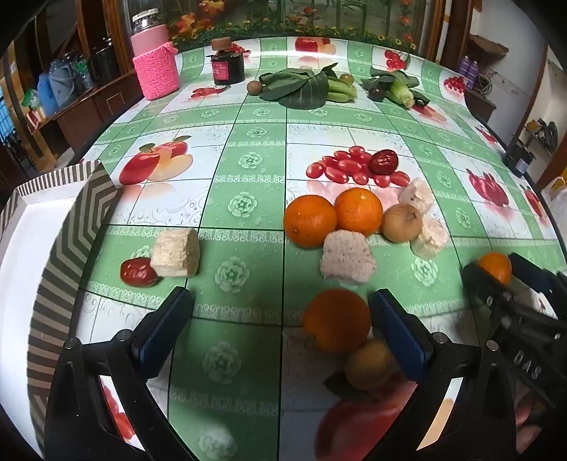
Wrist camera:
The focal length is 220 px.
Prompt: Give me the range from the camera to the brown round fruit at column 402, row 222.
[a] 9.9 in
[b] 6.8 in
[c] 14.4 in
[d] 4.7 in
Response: [d] 4.7 in

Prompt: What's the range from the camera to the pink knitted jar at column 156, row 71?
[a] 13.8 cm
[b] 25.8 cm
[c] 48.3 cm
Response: [b] 25.8 cm

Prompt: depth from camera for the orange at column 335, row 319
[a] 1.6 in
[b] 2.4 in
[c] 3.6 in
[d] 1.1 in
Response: [c] 3.6 in

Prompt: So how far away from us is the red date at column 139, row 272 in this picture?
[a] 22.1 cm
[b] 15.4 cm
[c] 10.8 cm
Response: [c] 10.8 cm

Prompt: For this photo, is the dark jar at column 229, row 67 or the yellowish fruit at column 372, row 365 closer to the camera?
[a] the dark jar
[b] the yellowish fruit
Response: [b] the yellowish fruit

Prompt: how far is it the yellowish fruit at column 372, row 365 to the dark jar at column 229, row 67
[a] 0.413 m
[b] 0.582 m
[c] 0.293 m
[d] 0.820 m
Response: [a] 0.413 m

